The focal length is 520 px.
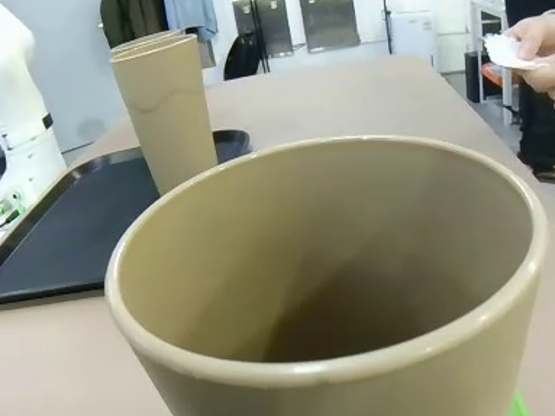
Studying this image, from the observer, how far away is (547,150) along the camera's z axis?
2.212 meters

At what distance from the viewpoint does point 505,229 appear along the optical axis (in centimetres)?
10.1

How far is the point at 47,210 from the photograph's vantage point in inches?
24.15

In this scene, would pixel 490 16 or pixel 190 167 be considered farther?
pixel 490 16

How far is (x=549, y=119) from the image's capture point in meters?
2.135

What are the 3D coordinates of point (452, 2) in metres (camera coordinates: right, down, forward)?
(1.378, -1.726, 3.950)

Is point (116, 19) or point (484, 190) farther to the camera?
point (116, 19)

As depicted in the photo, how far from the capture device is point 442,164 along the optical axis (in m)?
0.115

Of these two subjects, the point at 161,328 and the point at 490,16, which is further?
the point at 490,16

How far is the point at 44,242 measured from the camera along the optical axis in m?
0.529

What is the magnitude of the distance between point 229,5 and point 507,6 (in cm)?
250.6

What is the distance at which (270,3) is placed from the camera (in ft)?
13.234

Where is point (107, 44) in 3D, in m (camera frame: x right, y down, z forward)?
(-1.422, -1.370, 4.107)

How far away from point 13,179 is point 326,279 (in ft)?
3.155

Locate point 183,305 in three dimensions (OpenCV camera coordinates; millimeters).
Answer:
(-22, 22, 118)

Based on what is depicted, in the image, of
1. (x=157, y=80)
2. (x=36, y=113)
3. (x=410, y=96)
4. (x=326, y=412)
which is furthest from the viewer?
(x=36, y=113)

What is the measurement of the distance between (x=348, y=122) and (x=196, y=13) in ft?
11.985

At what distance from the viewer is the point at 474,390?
0.236 ft

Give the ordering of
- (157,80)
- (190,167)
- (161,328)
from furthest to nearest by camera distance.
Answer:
(190,167) > (157,80) > (161,328)

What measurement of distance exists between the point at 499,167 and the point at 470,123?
20.61 inches

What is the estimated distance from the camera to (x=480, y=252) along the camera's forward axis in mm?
111

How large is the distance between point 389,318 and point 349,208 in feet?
0.112

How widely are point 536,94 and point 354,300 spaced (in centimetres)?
237.0
